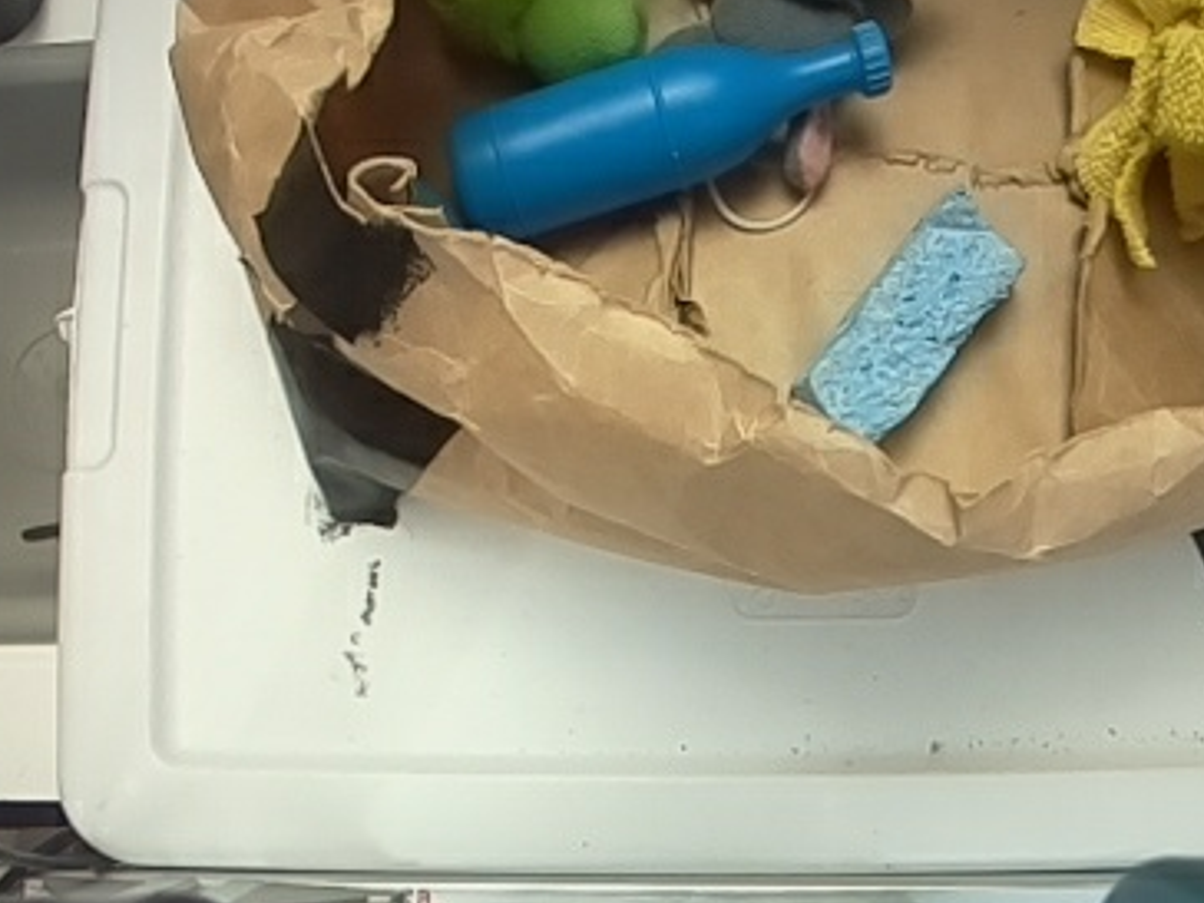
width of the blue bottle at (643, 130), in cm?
around 3.2 centimetres
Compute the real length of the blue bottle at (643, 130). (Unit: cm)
around 11.0 centimetres
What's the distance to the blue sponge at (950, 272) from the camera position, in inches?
around 10.5 inches
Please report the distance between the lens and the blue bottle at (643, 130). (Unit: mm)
around 262 millimetres
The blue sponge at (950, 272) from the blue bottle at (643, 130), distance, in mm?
around 83 millimetres
